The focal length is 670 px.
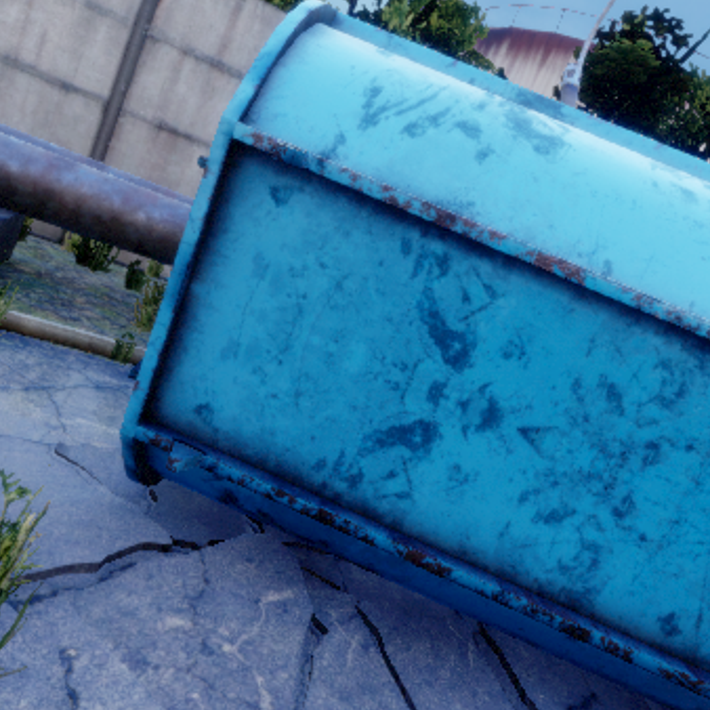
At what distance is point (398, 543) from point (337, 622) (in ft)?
2.39

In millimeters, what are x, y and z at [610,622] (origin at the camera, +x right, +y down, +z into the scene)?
(1080, 1121, 2751)

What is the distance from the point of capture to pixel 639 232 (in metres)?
2.55

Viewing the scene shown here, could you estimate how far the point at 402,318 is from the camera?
107 inches

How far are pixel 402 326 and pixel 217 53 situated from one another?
6.98m

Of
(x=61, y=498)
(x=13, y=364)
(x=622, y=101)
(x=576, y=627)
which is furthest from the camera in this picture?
(x=622, y=101)

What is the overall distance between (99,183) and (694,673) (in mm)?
5599

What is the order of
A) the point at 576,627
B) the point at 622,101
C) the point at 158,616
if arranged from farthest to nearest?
1. the point at 622,101
2. the point at 158,616
3. the point at 576,627

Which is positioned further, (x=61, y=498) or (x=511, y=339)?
(x=61, y=498)

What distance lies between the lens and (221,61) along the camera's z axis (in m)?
8.44

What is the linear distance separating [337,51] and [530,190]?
111cm

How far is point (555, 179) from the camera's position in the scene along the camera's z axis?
8.70 feet

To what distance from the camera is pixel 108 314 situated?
6.87m

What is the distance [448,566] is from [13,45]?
26.6 ft

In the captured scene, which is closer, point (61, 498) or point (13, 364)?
point (61, 498)

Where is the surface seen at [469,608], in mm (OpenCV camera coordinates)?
(541, 1154, 3090)

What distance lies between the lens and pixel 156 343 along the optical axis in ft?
9.63

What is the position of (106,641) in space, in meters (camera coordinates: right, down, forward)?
(-0.92, 1.09, 2.78)

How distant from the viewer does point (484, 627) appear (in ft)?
11.8

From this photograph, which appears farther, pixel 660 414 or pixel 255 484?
pixel 255 484

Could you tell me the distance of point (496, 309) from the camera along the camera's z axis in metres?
2.61

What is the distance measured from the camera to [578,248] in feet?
8.25

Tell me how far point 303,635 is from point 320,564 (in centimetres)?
71
